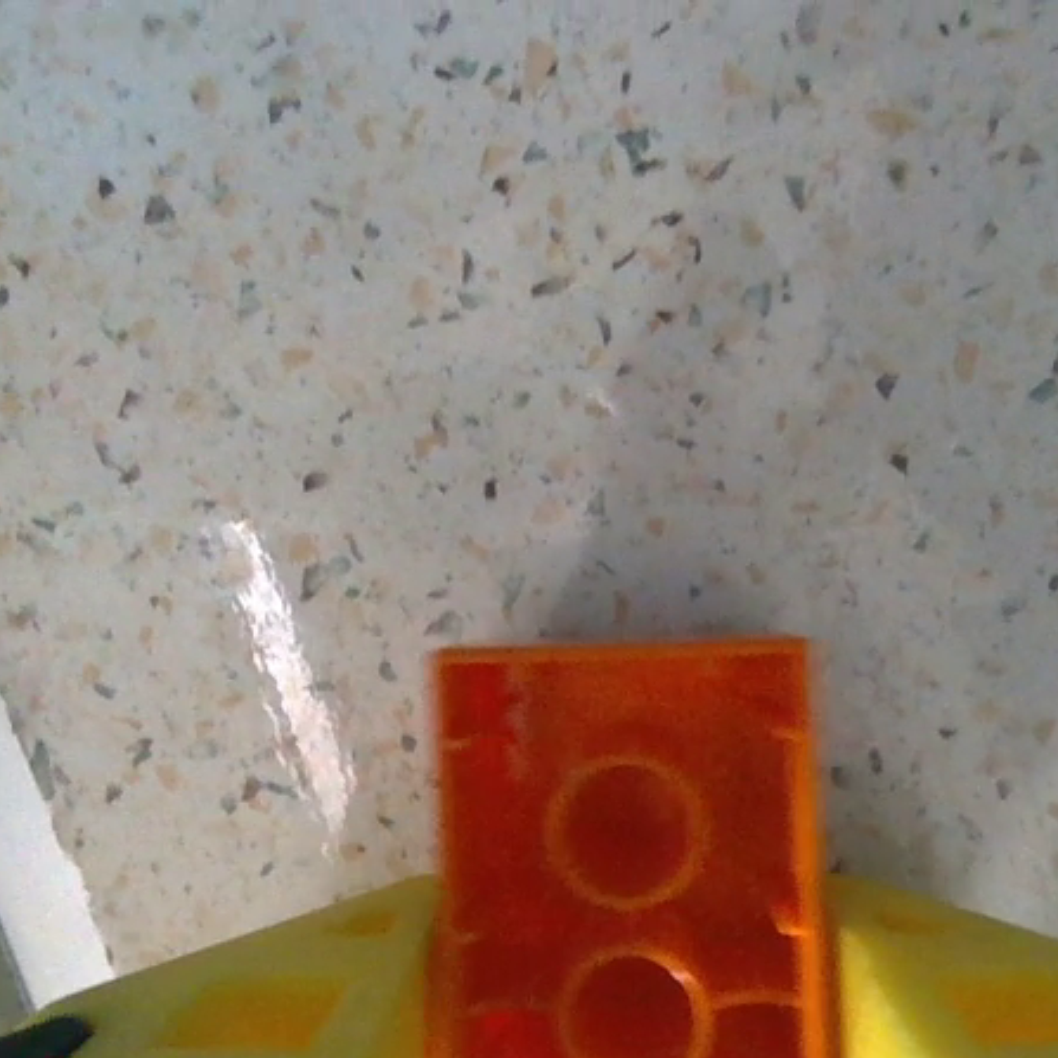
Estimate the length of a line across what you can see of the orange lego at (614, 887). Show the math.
True size ≈ 3.3 cm
Endpoints: (446, 887), (820, 887)
Apparent size = 820 - 446 = 374 px
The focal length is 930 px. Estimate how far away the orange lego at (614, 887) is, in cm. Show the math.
Distance = focal length * true size / apparent size = 930 * 3.3 / 374 = 8.2 cm
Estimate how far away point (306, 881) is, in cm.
9.9
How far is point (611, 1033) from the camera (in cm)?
8.3
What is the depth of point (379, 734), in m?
0.099
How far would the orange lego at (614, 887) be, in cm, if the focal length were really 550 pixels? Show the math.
Distance = focal length * true size / apparent size = 550 * 3.3 / 374 = 4.9 cm
